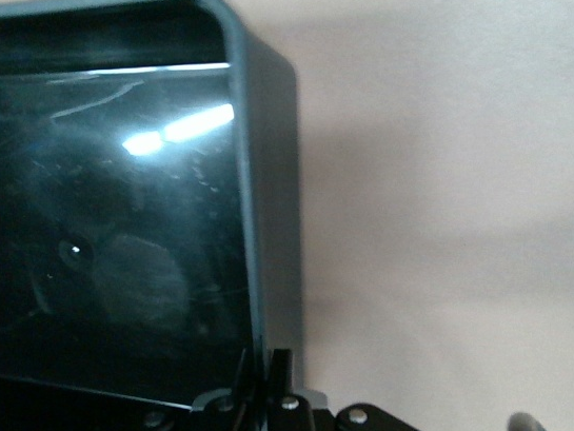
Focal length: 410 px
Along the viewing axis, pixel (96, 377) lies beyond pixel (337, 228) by 6.6cm.
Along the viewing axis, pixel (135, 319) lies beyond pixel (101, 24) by 14.3cm.
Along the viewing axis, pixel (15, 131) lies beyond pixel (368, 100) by 5.6cm.
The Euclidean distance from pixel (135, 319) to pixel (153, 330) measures 1.4cm.
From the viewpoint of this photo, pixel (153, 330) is 27.7cm away.
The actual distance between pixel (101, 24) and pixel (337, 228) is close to 14.0cm.
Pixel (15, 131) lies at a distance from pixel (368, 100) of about 21.6cm.
